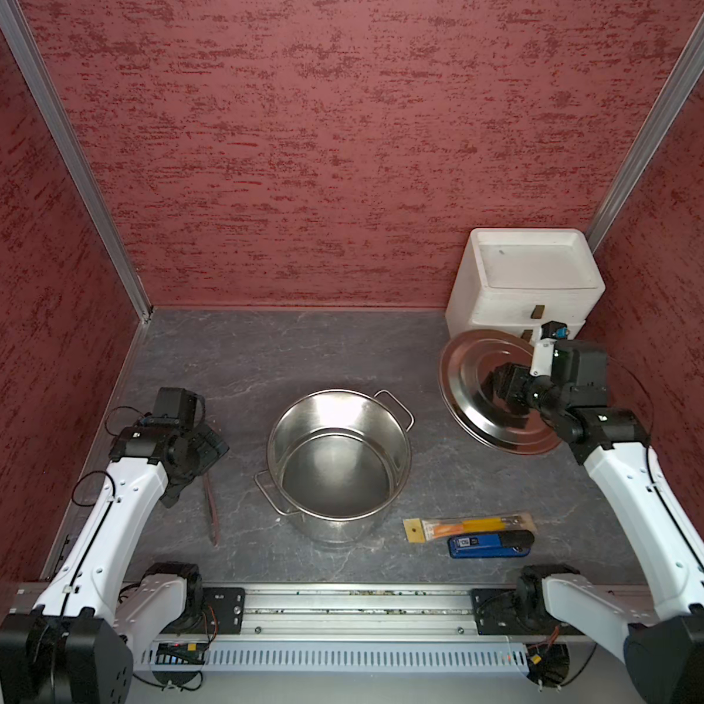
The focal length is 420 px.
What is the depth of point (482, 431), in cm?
75.0
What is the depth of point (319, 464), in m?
0.93
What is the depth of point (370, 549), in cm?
82.6
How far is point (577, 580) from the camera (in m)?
0.62
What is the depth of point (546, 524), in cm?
85.9
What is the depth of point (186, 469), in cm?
66.2
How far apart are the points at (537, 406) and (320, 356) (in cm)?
58.6
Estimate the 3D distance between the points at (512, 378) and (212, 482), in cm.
63.9
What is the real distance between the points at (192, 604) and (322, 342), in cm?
67.2
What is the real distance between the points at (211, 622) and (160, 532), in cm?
20.0
